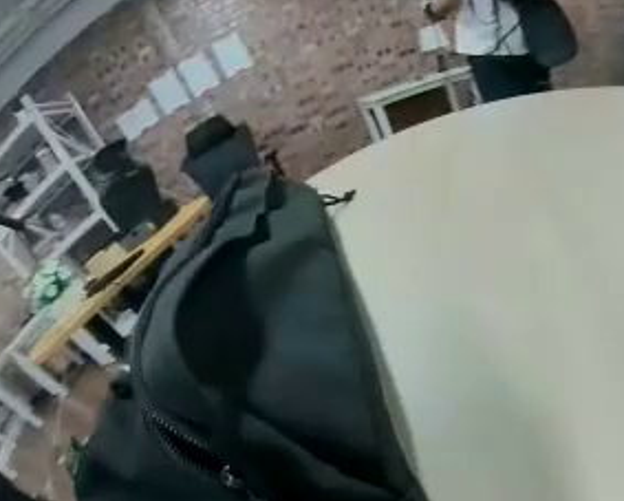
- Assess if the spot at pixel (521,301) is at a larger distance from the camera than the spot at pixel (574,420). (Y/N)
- Y
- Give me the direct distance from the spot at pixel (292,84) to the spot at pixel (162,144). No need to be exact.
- 113 cm
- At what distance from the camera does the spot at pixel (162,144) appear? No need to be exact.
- 287 cm
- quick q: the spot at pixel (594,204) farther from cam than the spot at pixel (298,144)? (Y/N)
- N
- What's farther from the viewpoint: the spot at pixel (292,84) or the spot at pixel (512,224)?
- the spot at pixel (292,84)
